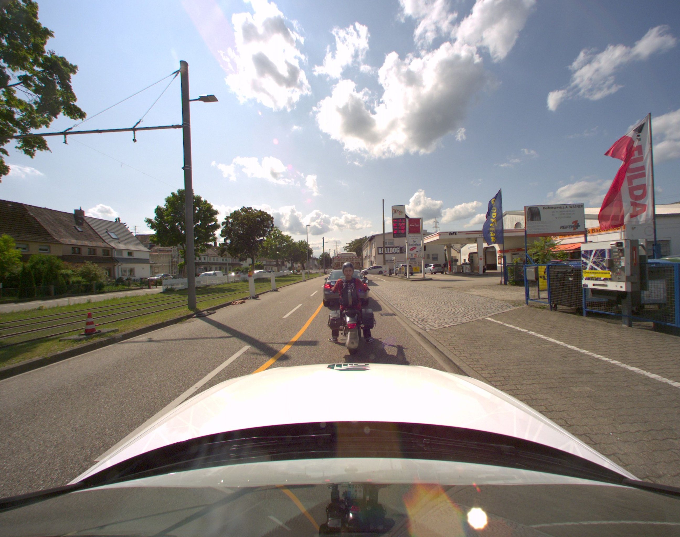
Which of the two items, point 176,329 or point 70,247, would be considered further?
point 70,247

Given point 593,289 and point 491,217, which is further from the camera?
point 491,217

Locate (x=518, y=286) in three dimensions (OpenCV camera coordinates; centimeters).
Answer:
(1014, 114, 1485)

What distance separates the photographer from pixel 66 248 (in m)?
30.4

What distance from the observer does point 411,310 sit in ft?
28.0

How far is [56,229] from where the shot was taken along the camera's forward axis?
1229 inches

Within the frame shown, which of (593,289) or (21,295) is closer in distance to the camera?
(593,289)

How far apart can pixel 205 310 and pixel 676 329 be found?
1287 cm

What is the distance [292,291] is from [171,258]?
1683 inches

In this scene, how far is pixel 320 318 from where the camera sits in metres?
7.80

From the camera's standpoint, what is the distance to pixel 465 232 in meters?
28.3

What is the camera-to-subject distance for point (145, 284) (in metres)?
34.8

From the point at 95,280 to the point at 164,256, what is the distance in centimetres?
2635

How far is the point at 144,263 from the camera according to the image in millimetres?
41223

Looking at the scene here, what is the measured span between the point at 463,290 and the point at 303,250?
67204mm

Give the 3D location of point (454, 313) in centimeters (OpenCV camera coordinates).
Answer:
(333, 138, 769)

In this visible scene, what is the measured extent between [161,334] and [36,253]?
116 feet

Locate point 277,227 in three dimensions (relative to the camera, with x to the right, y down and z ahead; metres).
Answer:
(-15.86, -9.13, 60.27)

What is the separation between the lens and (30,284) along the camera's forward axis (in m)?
18.9

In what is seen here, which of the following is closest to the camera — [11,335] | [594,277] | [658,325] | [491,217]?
[658,325]

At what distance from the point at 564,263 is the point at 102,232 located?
52.3 m

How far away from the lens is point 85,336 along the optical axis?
5.93 m

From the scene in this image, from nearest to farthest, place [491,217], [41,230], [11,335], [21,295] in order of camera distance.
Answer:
[11,335], [491,217], [21,295], [41,230]
